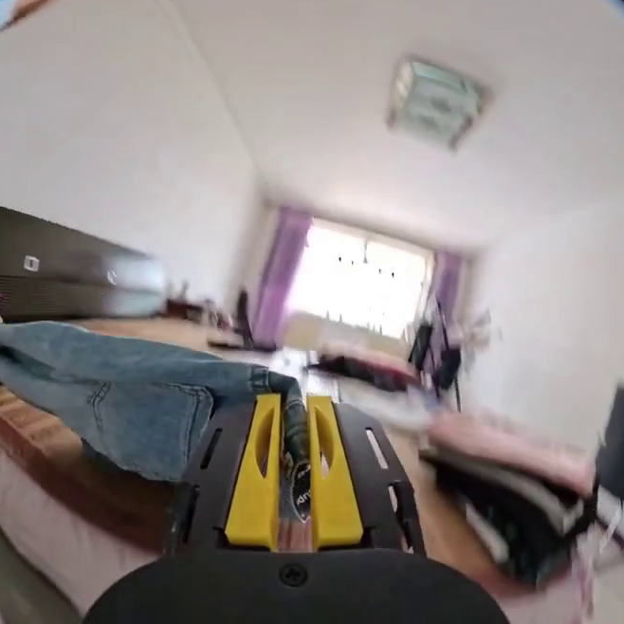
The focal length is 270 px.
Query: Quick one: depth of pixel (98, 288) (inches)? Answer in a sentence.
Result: The camera sees pixel (98, 288) at a depth of 71 in.
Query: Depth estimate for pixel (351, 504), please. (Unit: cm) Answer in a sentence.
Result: Pixel (351, 504) has a depth from the camera of 6 cm.
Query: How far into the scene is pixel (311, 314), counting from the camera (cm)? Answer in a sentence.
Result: In this image, the depth of pixel (311, 314) is roughly 556 cm.
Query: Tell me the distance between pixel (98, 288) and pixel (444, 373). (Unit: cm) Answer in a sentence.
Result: The real-world distance between pixel (98, 288) and pixel (444, 373) is approximately 396 cm.
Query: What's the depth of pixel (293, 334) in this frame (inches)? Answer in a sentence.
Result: The camera is separated from pixel (293, 334) by 219 in.
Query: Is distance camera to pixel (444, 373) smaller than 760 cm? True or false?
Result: True
